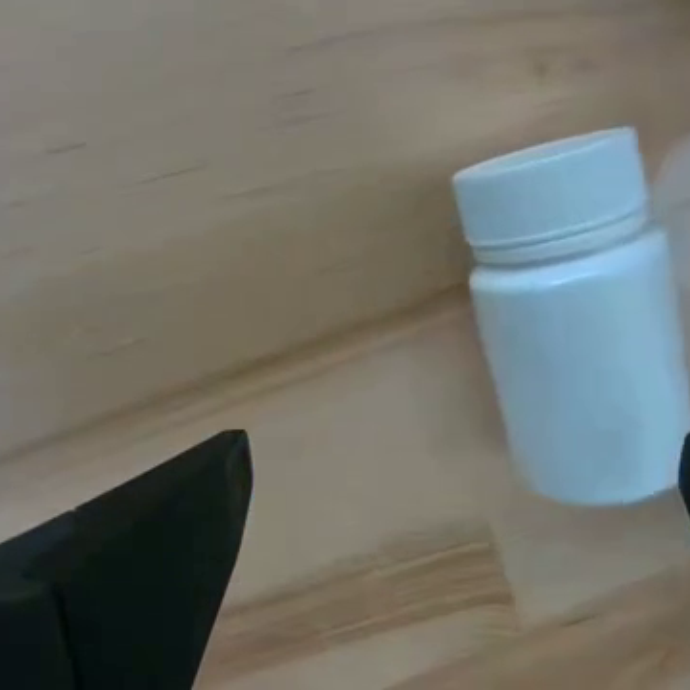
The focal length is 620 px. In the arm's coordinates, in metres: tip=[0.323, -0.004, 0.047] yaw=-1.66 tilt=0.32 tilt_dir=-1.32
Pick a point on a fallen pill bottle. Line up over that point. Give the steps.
Fallen pill bottle: at (579, 317)
Spot straight below the gripper: (383, 369)
Gap right in the image ≈ 0.028 m
Gap up in the image ≈ 0.022 m
Image right, in the arm's axes = (cos(yaw), sin(yaw)) = (cos(-1.66), sin(-1.66)) = (-0.089, -0.996)
Image up, in the arm's axes = (-sin(yaw), cos(yaw)) = (0.996, -0.089)
Move = gap right × image right + gap up × image up = 0.028 × (-0.089, -0.996) + 0.022 × (0.996, -0.089) = (0.019, -0.030) m
Target = tip + move = (0.323, -0.004) + (0.019, -0.030) = (0.342, -0.034) m
Distance to move = √(0.019² + (-0.030)²) = 0.036 m
Lined up to begin with (within 0.02 m)? 0.036 ≥ 0.02, so no
